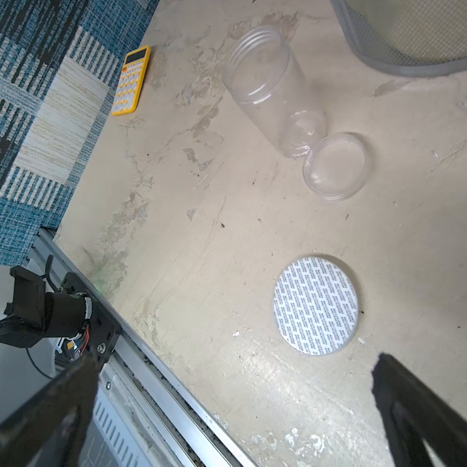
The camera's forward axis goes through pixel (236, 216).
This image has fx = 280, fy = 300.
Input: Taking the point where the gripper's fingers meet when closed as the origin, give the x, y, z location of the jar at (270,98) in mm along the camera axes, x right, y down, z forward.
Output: 29, -144, 151
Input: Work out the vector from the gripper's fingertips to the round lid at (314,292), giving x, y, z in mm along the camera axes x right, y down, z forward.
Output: 76, 21, 182
